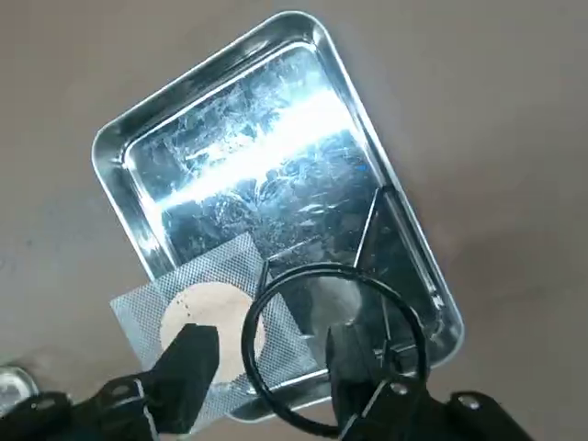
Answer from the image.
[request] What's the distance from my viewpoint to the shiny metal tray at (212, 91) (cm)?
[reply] 26.6 cm
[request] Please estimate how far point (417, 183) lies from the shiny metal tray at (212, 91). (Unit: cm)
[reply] 16.5 cm
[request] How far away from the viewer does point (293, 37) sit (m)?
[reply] 0.242 m
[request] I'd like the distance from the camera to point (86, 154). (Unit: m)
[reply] 0.301 m
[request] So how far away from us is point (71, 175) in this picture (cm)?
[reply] 30.8 cm
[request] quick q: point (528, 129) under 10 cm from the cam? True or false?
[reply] false
